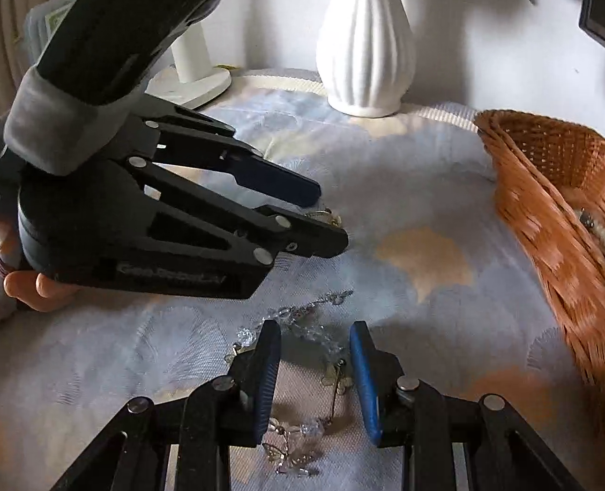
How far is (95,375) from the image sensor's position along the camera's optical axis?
116mm

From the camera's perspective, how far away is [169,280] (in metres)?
0.07

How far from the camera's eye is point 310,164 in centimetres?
21.2

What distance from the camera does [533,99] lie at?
210mm

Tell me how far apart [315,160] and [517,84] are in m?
0.25

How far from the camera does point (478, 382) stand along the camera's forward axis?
4.13 inches

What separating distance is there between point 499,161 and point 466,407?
12.8 centimetres

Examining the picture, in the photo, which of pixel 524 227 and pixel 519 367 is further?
pixel 524 227

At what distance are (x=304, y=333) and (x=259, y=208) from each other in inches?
2.37

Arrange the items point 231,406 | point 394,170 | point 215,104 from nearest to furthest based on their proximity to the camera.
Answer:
point 231,406 < point 394,170 < point 215,104

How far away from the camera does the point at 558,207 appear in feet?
0.30

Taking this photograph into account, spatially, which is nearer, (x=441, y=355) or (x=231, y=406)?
(x=231, y=406)

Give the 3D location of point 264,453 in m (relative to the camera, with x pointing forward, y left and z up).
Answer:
(0.096, 0.017, -0.085)

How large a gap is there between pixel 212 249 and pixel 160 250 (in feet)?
0.07

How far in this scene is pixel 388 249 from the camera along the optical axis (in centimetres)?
15.8

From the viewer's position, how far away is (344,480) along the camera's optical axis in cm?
8.6

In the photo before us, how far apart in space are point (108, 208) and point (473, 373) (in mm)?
155

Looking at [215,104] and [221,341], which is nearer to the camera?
[221,341]

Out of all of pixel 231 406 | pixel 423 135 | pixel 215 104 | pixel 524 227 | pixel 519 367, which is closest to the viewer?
pixel 231 406

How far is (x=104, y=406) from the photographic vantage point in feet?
0.35

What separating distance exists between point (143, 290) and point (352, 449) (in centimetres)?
9.8

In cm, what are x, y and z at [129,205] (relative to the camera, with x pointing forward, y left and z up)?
(7.0, 4.9, 1.2)

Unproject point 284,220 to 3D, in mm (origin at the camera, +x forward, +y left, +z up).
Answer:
(118, 7, 10)
